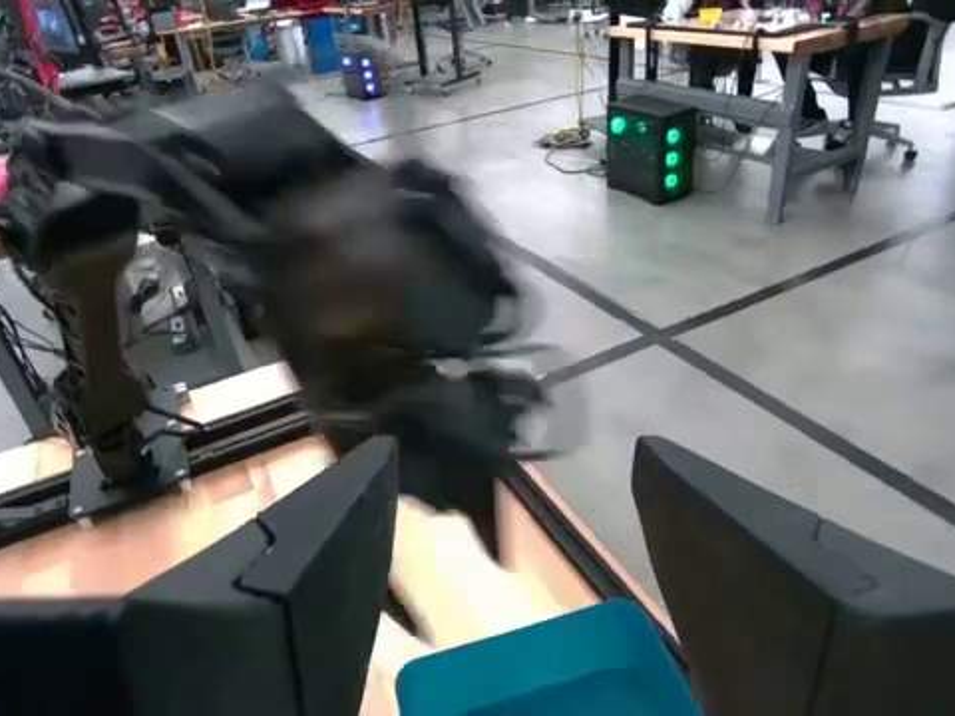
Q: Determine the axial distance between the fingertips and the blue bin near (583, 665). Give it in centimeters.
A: 28.1 cm
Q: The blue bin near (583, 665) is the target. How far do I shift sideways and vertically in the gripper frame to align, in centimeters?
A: 8.0 cm to the right, 34.1 cm down
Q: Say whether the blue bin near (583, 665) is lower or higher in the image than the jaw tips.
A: lower
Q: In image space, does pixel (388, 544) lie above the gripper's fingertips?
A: no
